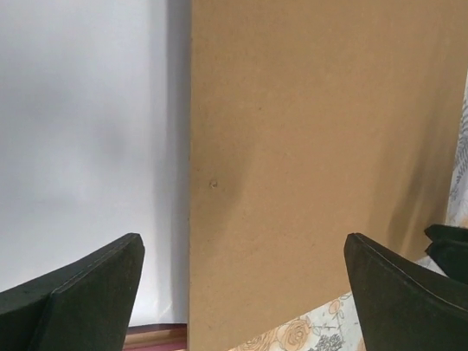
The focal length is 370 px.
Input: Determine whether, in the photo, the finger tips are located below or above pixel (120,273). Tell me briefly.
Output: In the photo, the finger tips are above pixel (120,273).
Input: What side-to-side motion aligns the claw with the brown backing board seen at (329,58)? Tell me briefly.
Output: 49 mm right, approximately.
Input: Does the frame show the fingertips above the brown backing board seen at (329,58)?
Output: No.
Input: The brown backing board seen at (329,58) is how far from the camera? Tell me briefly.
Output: Estimated at 221 mm.
